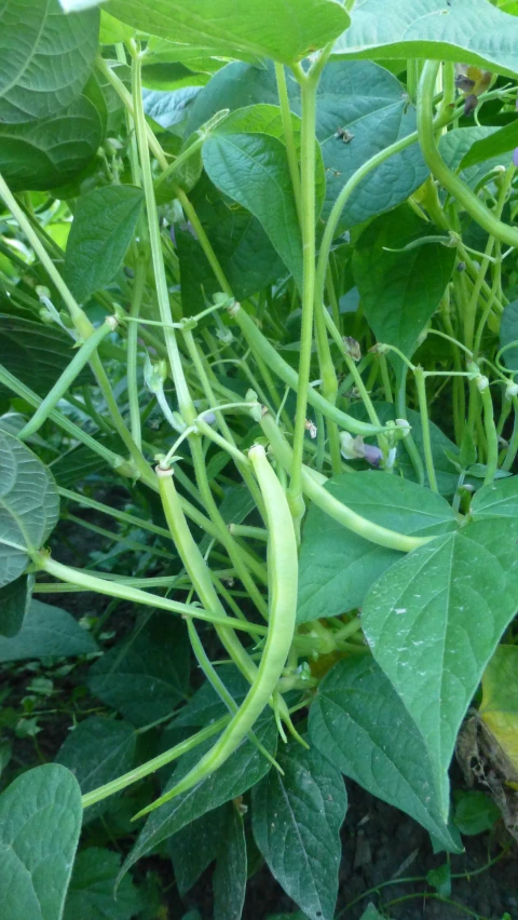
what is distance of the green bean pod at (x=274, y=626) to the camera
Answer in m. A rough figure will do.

0.28

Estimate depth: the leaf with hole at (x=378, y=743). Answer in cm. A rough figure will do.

33

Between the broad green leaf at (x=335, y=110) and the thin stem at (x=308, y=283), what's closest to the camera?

thin stem

